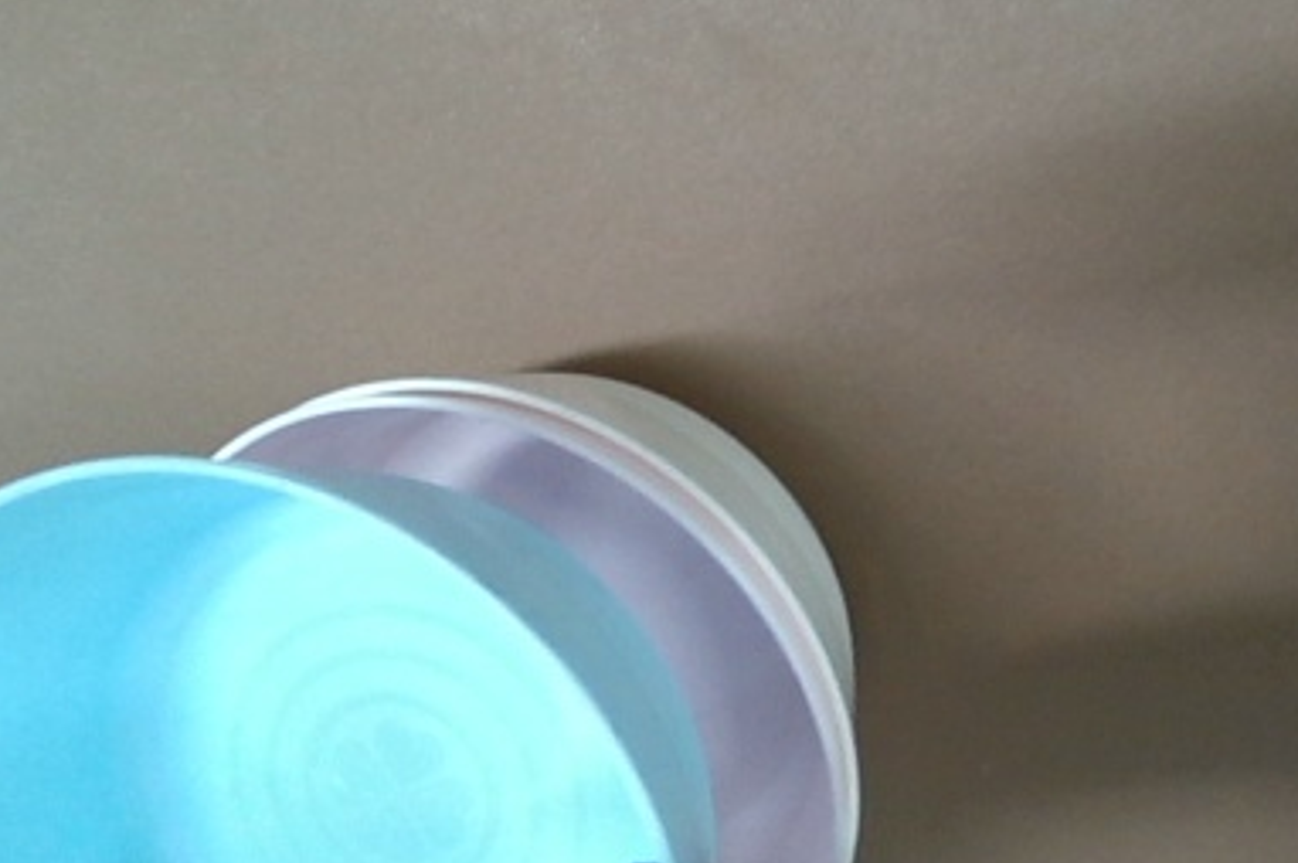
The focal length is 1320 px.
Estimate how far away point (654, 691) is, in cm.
16.4
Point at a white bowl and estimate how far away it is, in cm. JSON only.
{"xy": [711, 450], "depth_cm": 21.2}
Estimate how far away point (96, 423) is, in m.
0.256
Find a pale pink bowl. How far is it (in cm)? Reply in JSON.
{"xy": [756, 667], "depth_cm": 21.9}
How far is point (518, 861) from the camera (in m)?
0.191
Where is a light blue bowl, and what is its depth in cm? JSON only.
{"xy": [205, 772], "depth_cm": 19.3}
